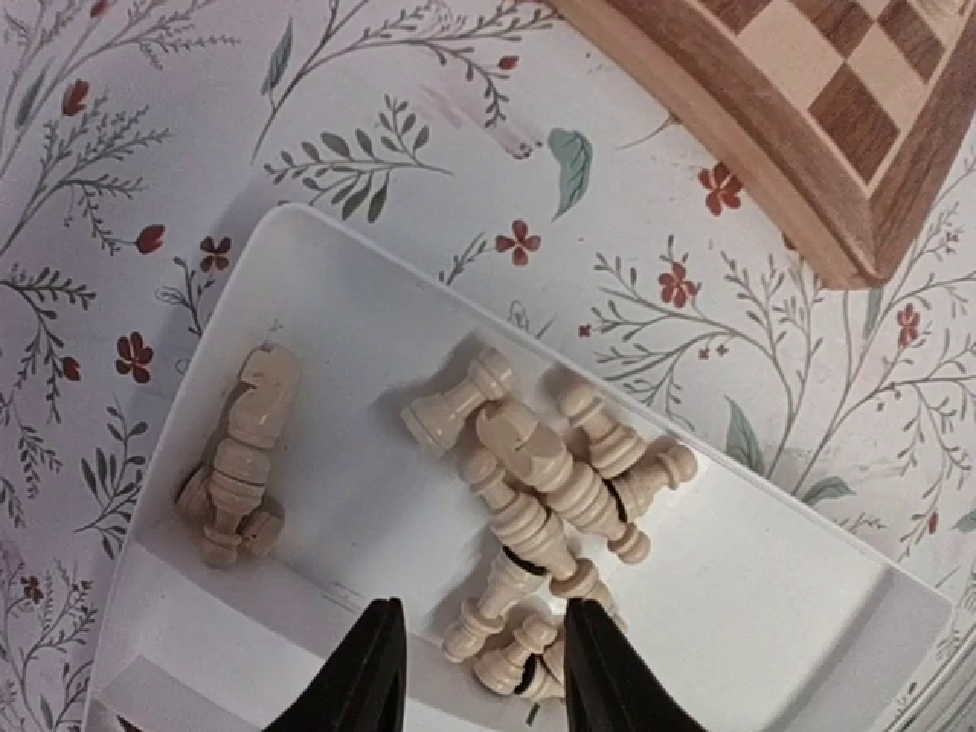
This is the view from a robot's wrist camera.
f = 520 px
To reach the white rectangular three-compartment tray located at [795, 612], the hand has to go right.
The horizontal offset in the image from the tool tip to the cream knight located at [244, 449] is 6.7 centimeters to the left.
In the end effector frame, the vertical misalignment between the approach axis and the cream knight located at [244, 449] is 0.7 centimeters up.
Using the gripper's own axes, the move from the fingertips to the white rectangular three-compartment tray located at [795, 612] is 11.8 centimeters to the right, 6.8 centimeters down and 3.9 centimeters forward.
